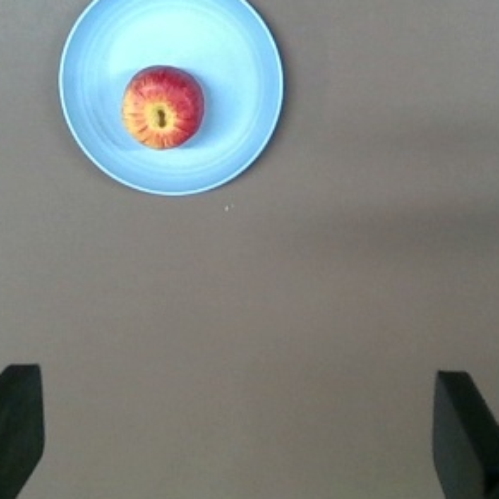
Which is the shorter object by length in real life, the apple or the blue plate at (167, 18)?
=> apple
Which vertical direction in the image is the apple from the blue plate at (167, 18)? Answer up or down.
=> down
